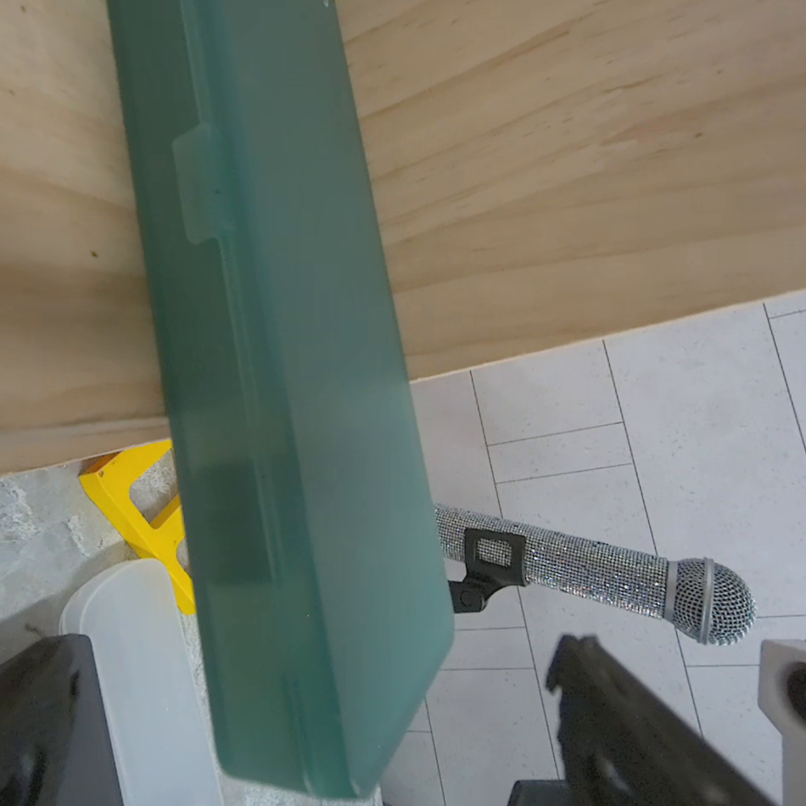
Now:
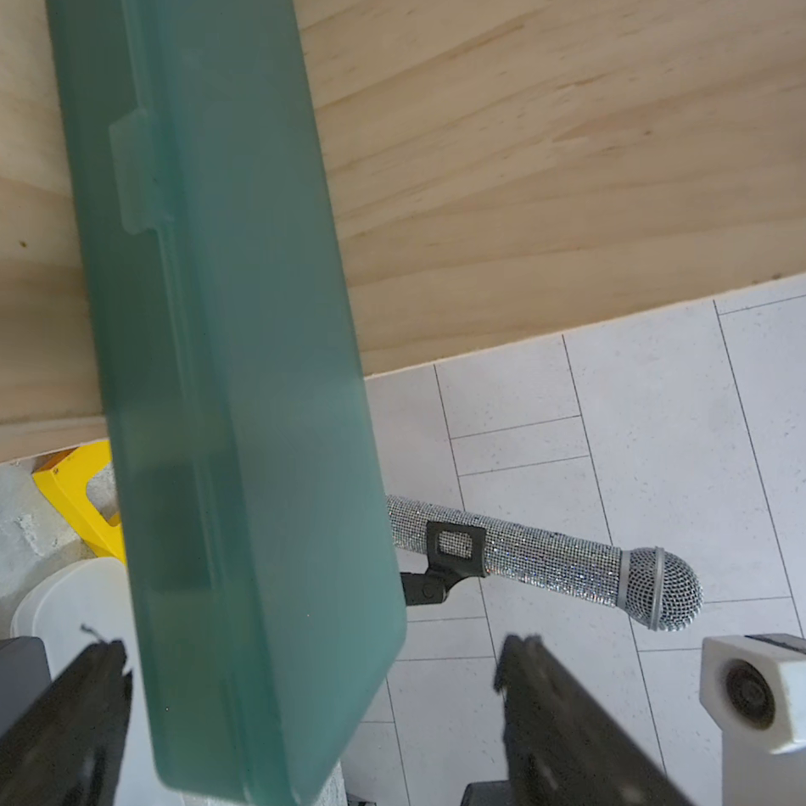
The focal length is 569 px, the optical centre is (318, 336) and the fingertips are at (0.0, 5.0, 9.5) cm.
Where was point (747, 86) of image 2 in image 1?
[805, 85]
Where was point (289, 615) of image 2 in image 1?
[344, 612]
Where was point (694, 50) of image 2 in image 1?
[747, 50]
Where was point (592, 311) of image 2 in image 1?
[642, 315]
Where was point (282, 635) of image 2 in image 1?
[338, 631]
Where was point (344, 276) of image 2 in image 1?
[390, 281]
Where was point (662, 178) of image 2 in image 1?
[714, 180]
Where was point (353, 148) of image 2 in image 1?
[397, 155]
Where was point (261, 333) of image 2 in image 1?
[315, 338]
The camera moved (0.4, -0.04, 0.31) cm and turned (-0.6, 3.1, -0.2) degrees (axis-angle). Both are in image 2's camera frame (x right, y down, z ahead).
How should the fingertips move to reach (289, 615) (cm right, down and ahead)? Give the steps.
Match in image 1: (344, 612)
Lens distortion: small
Corrected for the turn = (344, 612) rotated by (0.6, -3.1, 0.2) degrees = (312, 604)
Shift in x = 312 - 289 = 23 px
Pixels from centre = 312 - 318 = -6 px
Depth = (focal length * move right - pixels from centre * move ahead) / shift = (569 * 0.4 - (-6) * 0.31) / 23 = (227.6 - (-1.86)) / 23 = 229.46 / 23 = 10.0 cm
Right of the camera ~ -0.5 cm
Down from the camera ~ 4.6 cm
From the fingertips = (right, down, depth) - fingertips = (-0.5, 4.6, 10.0) - (0.0, 5.0, 9.5) = (-0.5, -0.4, 0.5) cm
Between the fingers? maybe
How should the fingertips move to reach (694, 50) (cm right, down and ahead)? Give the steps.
Match in image 1: (747, 50)
Lens distortion: small
Corrected for the turn = (747, 50) rotated by (0.6, -3.1, 0.2) degrees = (704, 55)
Shift in x = 704 - 694 = 10 px
Pixels from centre = 704 - 318 = 386 px
Depth = (focal length * move right - pixels from centre * move ahead) / shift = (569 * 0.4 - 386 * 0.31) / 10 = (227.6 - 119.66) / 10 = 107.94 / 10 = 10.8 cm
Right of the camera ~ 7.2 cm
Down from the camera ~ -5.1 cm
From the fingertips = (right, down, depth) - fingertips = (7.2, -5.1, 10.8) - (0.0, 5.0, 9.5) = (7.2, -10.1, 1.3) cm
Between the fingers? no
